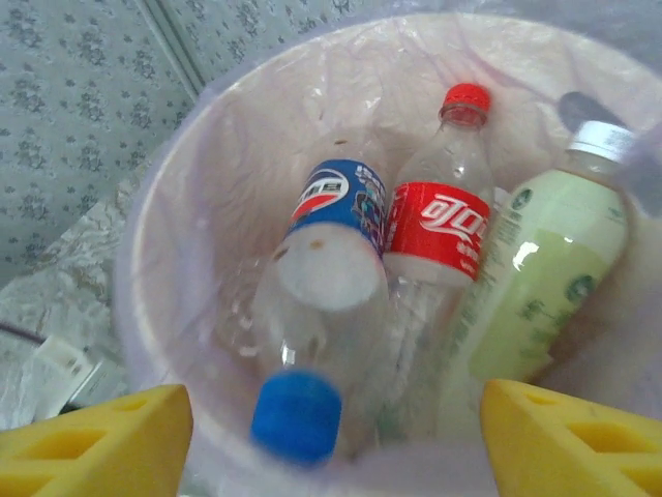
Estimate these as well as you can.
**A horizontal scan of the image sees the red-labelled bottle at (443, 223) before the blue-capped bottle at (310, 311). At which edge, right or left, does the scan finish?**
left

**If the left side of the image is trimmed away right up to the gripper, is the red-labelled bottle at (443, 223) removed?**
no

**In OpenGL-style texture coordinates with v = 0 at the bottom of the image, which has the smaller v, the blue-capped bottle at (310, 311) or the red-labelled bottle at (443, 223)?**
the blue-capped bottle

